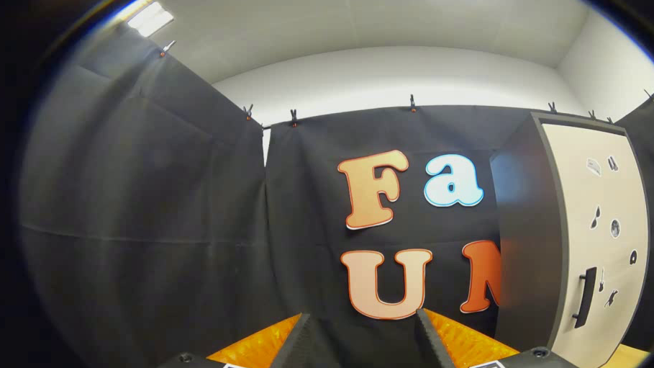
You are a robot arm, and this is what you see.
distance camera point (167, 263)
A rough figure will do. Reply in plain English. Along the camera's viewing axis, point (167, 263) is 449 mm out.
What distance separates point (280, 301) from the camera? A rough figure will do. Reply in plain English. The z-distance from the camera to point (280, 301) is 819 mm.
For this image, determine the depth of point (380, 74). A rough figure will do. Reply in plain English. Measured from the camera, point (380, 74) is 1618 mm away.
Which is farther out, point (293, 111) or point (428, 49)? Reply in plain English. In this photo, of point (293, 111) and point (428, 49), the more distant one is point (428, 49).
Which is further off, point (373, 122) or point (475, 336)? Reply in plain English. For point (373, 122) versus point (475, 336), the deeper object is point (373, 122).
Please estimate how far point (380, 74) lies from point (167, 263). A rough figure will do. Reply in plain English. The distance of point (380, 74) from point (167, 263) is about 1865 mm.
